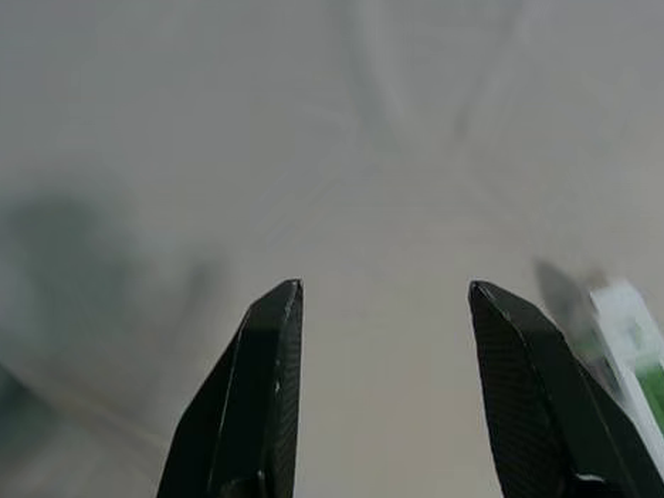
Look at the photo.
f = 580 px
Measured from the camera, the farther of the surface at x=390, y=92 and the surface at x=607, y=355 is the surface at x=390, y=92.
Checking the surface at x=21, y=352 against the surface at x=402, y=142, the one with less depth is the surface at x=21, y=352.
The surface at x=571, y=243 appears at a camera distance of 33.8 centimeters.
